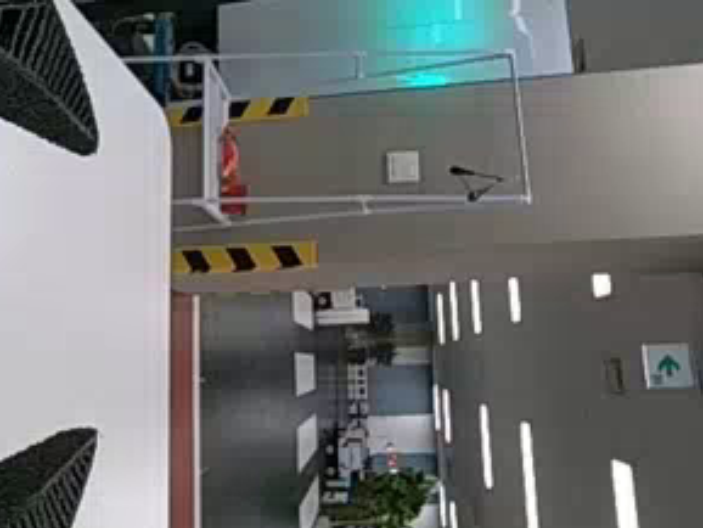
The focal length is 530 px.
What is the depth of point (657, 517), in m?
3.20
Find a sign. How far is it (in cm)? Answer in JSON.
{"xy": [665, 358], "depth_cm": 272.5}
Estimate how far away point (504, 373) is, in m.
7.00
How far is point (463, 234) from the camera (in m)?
2.03
